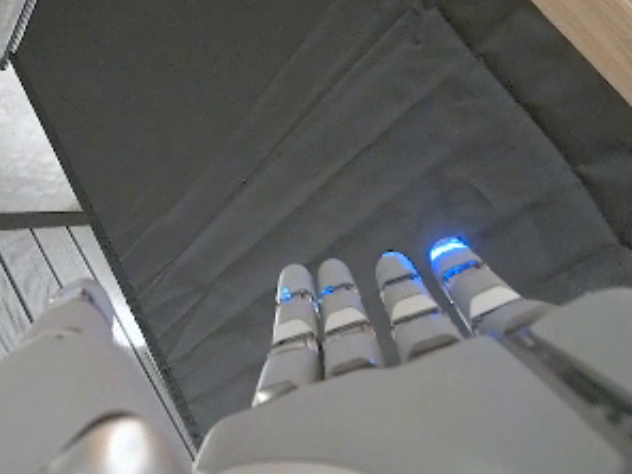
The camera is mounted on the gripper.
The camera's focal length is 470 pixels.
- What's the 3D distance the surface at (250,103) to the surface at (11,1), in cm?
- approx. 81.8 cm
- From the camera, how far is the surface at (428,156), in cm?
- approx. 73.9 cm
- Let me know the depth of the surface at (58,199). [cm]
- approx. 189.4 cm
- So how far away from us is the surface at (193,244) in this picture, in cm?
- approx. 91.6 cm
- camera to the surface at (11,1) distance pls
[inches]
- approx. 44.6 in
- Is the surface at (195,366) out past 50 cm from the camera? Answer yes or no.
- yes
